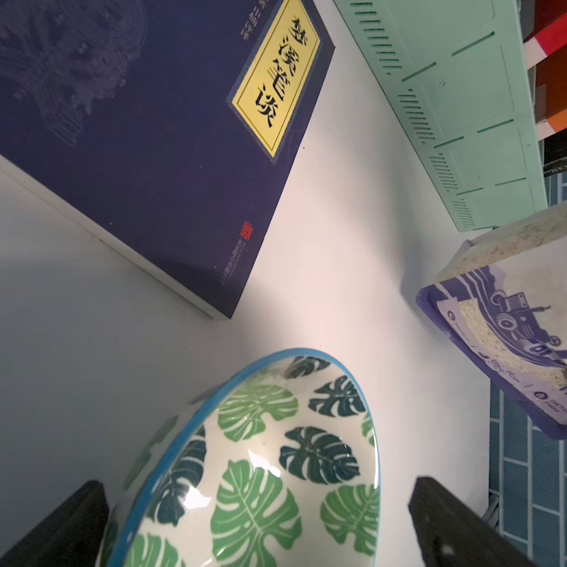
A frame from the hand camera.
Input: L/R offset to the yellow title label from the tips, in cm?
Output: right: 0.8
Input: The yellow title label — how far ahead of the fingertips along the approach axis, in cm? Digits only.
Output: 13.1
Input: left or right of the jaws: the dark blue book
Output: left
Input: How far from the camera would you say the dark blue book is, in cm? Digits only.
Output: 11.6
